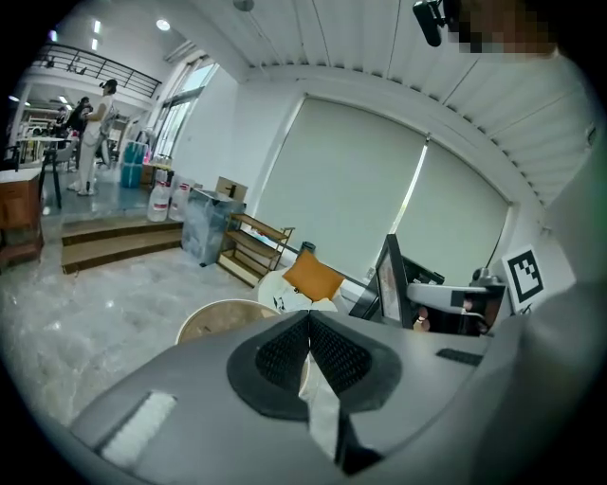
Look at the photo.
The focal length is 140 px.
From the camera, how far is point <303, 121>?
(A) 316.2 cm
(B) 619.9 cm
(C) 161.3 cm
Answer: (C) 161.3 cm
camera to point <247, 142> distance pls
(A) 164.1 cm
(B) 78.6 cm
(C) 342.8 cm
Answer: (A) 164.1 cm
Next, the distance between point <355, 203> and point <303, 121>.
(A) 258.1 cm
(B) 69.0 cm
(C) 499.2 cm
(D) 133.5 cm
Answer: (D) 133.5 cm
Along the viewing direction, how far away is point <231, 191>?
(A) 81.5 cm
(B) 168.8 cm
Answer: (B) 168.8 cm
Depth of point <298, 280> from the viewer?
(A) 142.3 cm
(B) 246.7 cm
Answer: (A) 142.3 cm
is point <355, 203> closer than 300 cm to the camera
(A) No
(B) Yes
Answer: (B) Yes
